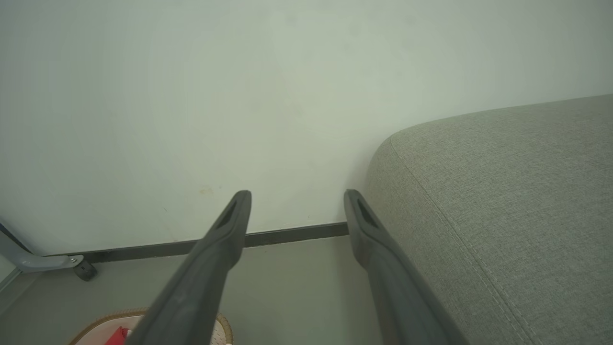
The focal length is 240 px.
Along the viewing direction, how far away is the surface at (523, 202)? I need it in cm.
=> Around 19.8 centimeters
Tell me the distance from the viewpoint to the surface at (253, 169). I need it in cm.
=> Around 50.9 centimeters
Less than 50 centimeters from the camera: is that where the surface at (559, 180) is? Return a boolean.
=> True
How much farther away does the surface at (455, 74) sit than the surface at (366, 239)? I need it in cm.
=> Around 31.5 centimeters
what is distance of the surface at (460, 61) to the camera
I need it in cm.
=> Around 38.3 centimeters
